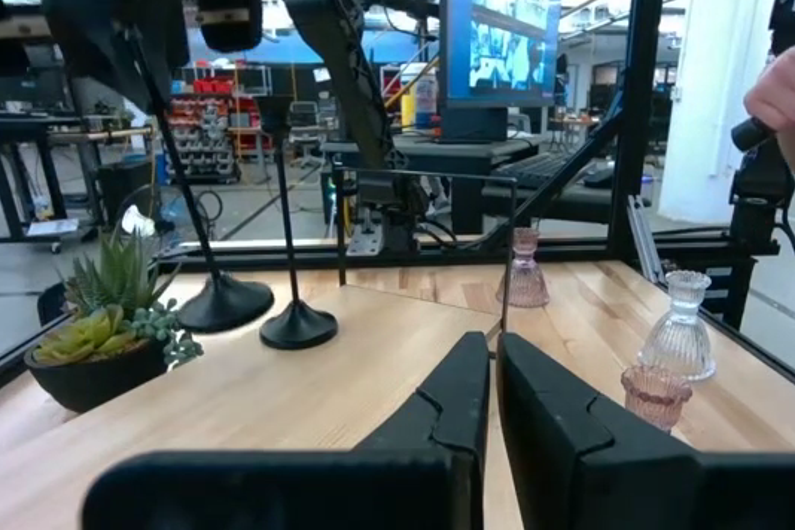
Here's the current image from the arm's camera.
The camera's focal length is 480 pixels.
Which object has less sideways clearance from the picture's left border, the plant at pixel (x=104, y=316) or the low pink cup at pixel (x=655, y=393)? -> The plant.
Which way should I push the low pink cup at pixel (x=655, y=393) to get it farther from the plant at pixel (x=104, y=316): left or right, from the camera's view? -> Right.
